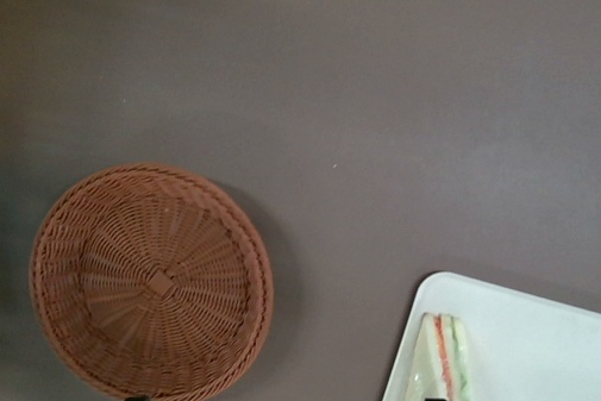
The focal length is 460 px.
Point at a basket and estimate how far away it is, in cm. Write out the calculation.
Pixel: (151, 276)
Opposite edges: (32, 258), (272, 309)
Apparent size = √((272 - 32)² + (309 - 258)²) = 245 px
Real size ≈ 28.8 cm
Distance = focal length × real size / apparent size = 460 × 28.8 / 245 = 54.1 cm
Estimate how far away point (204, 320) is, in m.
0.58
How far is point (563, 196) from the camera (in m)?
0.54
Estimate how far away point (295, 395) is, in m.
0.61
